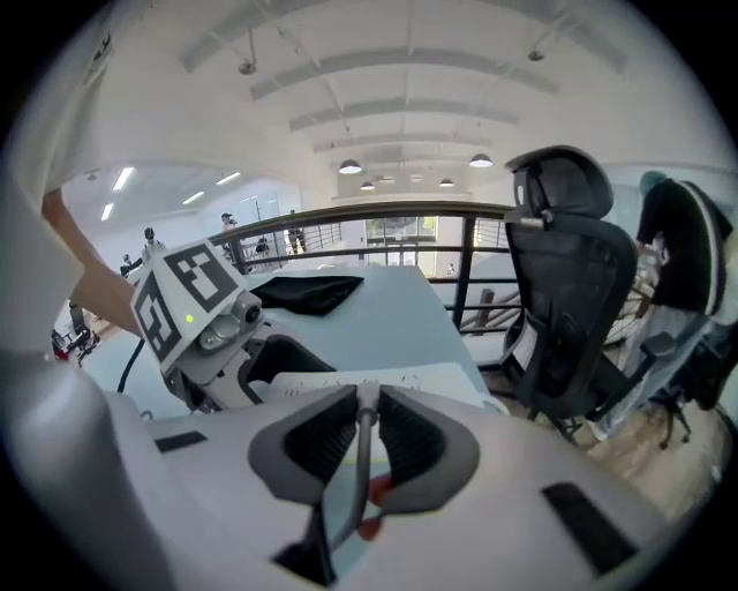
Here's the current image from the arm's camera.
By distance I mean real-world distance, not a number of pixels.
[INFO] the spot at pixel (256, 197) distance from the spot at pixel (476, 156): 20 feet
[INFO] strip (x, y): (403, 379)
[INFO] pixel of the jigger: can't see any jigger
